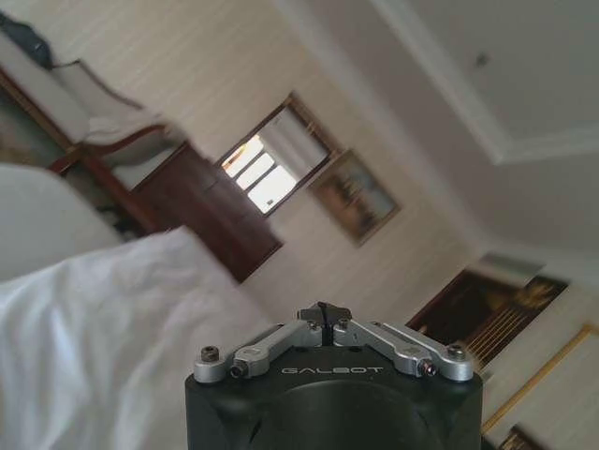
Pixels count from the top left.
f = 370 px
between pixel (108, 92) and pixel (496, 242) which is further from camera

Pixel (496, 242).

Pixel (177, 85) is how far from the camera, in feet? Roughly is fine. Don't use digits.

Eleven feet.

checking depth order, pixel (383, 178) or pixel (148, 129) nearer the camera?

Pixel (148, 129).

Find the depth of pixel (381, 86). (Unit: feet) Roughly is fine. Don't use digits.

Eleven feet.

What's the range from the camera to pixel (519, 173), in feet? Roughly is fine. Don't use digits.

Nine feet.

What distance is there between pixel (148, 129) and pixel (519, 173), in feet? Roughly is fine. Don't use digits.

Nine feet.

